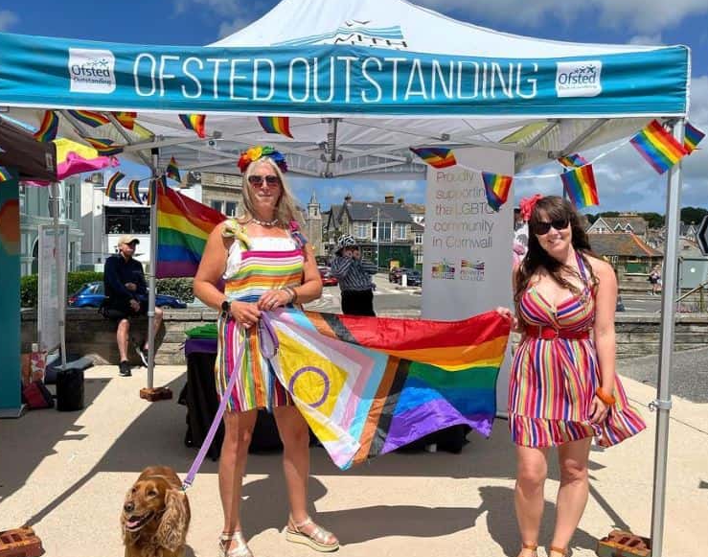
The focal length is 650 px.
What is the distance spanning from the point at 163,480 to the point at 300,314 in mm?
1039

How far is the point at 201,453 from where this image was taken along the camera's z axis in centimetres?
285

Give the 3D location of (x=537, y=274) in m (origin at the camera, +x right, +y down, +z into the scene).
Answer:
(0.85, -0.02, 3.02)

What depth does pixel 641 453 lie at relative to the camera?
5.13 metres

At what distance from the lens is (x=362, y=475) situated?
447cm

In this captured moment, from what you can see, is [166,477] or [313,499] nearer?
[166,477]

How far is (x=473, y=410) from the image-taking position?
12.0 feet

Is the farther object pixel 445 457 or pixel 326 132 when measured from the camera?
pixel 326 132

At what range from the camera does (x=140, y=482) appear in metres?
2.51

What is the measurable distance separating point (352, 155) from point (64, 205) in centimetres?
2833

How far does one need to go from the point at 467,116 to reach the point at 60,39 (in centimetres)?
200

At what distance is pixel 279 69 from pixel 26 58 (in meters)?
1.20

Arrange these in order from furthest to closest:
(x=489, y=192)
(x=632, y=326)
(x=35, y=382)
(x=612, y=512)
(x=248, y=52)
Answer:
(x=632, y=326) > (x=35, y=382) > (x=489, y=192) > (x=612, y=512) > (x=248, y=52)

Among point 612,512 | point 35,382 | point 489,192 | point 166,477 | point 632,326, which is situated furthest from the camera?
point 632,326

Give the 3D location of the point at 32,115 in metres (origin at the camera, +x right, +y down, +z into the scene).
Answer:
(-1.68, -0.85, 3.36)

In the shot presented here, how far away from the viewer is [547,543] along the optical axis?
3464 mm

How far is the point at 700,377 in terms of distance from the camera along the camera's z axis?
788cm

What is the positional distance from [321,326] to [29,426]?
3.46 metres

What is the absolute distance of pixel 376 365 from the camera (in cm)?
349

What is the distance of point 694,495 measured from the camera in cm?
425

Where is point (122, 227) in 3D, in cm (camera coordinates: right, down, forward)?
(-1625, -356, 4528)

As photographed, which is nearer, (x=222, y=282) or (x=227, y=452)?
(x=227, y=452)

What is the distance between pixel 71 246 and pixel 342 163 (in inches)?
1162
